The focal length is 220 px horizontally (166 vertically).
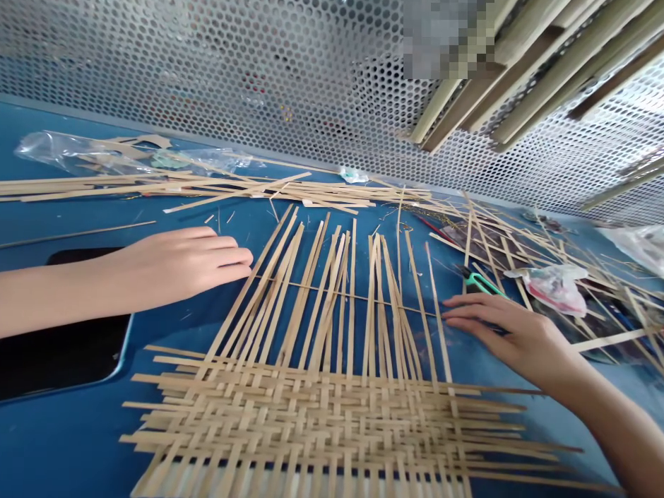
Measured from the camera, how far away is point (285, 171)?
416mm

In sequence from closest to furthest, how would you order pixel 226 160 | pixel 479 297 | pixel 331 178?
1. pixel 479 297
2. pixel 226 160
3. pixel 331 178

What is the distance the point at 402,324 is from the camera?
0.788 feet

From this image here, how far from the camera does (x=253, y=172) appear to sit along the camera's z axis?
0.38 metres

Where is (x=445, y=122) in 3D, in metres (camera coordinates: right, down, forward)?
(0.178, -0.265, 0.356)

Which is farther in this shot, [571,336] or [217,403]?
[571,336]

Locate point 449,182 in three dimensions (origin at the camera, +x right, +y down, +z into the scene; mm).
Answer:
(250, -188, 487)

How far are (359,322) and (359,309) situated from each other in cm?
1.8

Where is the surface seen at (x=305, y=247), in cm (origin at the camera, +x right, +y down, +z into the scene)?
(-3.5, -0.2, 28.6)

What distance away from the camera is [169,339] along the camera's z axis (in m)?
0.18

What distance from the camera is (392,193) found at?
0.44m

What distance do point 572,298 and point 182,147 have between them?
689 millimetres

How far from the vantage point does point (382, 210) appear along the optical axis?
393 mm

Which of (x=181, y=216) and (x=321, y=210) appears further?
(x=321, y=210)

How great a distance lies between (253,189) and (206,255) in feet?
0.67

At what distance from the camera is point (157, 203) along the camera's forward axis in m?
0.27

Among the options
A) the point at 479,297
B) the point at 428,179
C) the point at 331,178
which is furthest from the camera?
the point at 428,179

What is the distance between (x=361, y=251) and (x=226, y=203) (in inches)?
8.28

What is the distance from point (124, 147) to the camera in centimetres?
33.4

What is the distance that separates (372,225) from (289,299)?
205 millimetres

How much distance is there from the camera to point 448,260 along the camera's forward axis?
13.47 inches

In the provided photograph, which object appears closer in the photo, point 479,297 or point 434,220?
point 479,297

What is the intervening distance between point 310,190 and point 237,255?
9.12 inches
